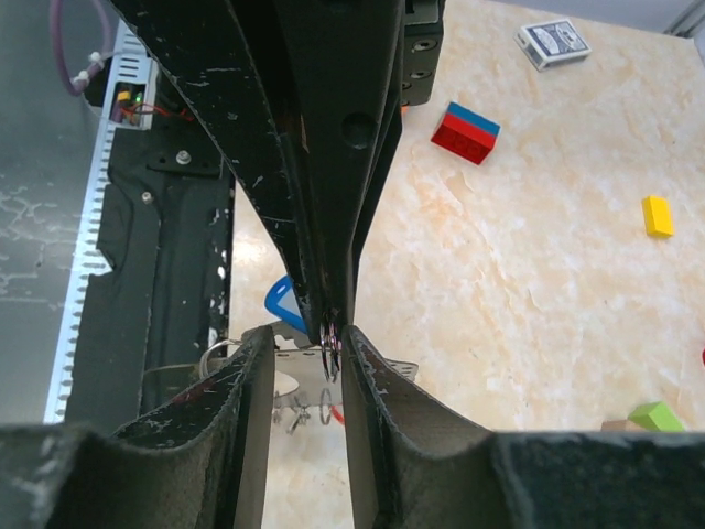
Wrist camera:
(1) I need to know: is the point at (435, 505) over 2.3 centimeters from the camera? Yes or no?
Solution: yes
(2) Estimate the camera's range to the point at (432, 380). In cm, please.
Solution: 43.7
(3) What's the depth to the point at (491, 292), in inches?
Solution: 19.4
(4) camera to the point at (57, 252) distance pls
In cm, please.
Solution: 38.4
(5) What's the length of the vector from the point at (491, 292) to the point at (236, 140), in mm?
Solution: 426
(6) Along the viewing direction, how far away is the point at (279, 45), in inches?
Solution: 3.5
